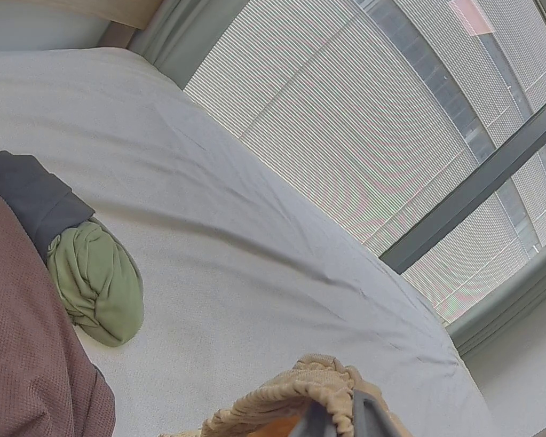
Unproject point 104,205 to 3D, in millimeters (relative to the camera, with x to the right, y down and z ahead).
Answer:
(-236, -22, 371)

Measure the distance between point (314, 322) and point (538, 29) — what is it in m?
1.795

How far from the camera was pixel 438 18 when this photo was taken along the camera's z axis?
37.40 inches

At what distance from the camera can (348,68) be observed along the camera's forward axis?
1086mm

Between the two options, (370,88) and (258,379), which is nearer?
(258,379)

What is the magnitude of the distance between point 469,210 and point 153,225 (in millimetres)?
1430

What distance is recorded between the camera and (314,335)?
47.4 centimetres

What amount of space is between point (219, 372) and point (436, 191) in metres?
1.428

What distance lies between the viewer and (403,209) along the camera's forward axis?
1.372m

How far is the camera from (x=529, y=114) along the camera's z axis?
1.076 meters

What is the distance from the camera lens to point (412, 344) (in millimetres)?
742

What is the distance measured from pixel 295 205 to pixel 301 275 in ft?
1.398

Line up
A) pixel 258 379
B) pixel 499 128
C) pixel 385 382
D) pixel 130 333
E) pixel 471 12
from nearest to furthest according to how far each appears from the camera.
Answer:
pixel 130 333, pixel 258 379, pixel 385 382, pixel 471 12, pixel 499 128

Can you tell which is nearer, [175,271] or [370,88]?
[175,271]

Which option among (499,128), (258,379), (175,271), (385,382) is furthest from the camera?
(499,128)

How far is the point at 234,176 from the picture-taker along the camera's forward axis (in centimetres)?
79.0

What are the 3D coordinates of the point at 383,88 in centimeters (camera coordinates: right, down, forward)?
(46.5, -59.6, 111.3)

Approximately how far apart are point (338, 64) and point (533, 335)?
2.079m

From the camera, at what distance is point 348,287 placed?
75.0cm

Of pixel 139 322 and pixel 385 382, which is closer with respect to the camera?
pixel 139 322

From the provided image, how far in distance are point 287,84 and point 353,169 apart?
49.7 centimetres

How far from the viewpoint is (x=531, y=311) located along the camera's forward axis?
51.53 inches

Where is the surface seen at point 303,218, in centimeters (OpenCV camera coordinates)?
(10.3, -0.1, 94.6)
